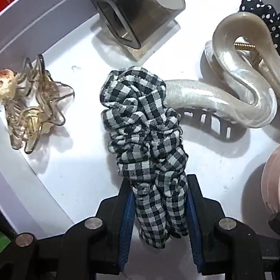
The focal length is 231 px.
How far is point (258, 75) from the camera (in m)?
0.112
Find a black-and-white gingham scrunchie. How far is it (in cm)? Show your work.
Position in the image: (147, 145)
Edges: (116, 164), (184, 149)
Apparent size = √((184 − 116)² + (164 − 149)²) = 70 px
Physical size ≈ 3.3 cm
Depth = focal length × physical size / apparent size = 231 × 3.3 / 70 = 10.9 cm
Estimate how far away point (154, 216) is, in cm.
10.6
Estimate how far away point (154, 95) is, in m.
0.103
